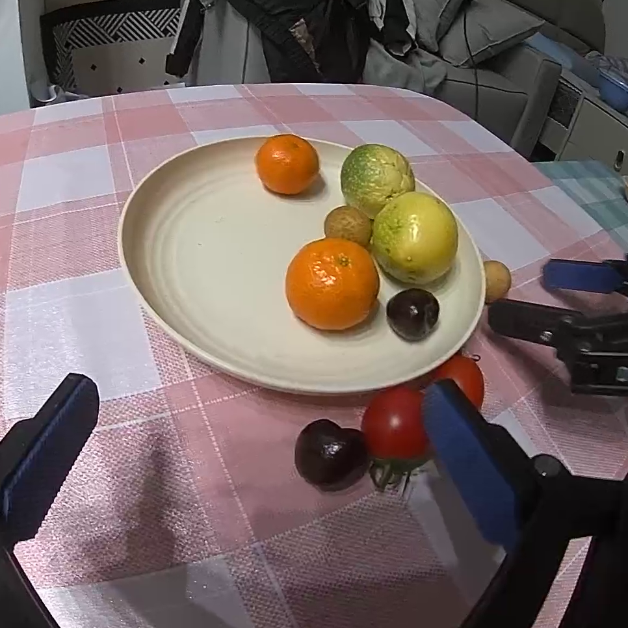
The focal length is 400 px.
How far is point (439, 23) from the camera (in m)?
1.092
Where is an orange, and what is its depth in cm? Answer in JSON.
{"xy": [332, 282], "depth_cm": 16.6}
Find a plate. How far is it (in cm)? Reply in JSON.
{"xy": [209, 244], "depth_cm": 22.3}
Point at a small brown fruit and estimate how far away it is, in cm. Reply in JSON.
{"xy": [346, 223], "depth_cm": 21.0}
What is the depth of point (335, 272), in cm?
16.7
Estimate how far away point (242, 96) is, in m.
0.406
